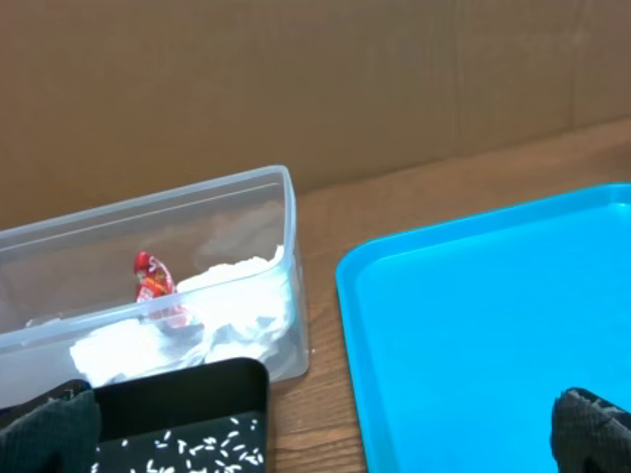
the depth at the surface at <226, 300>, in cm? Tell me briefly.

29.0 cm from the camera.

the depth at the surface at <217, 100>, in cm? Tell me briefly.

56.7 cm from the camera.

the depth at the surface at <158, 340>, in cm? Tell me briefly.

30.0 cm from the camera.

